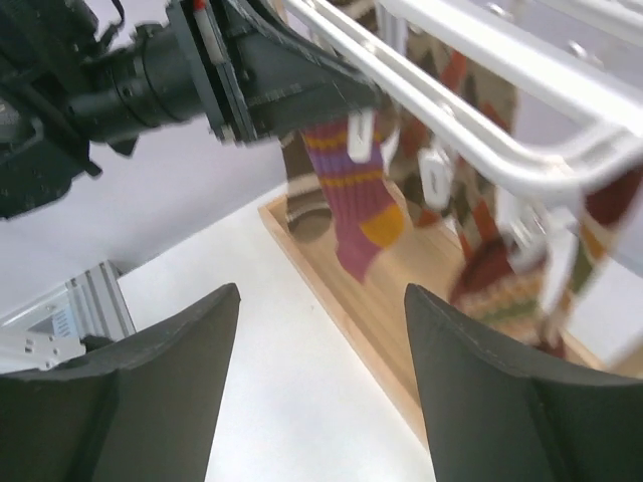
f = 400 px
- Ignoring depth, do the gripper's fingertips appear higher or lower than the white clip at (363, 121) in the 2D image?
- Lower.
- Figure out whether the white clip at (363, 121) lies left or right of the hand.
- Right.
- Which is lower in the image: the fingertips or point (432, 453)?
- Point (432, 453).
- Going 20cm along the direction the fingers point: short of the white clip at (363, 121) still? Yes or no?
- No.
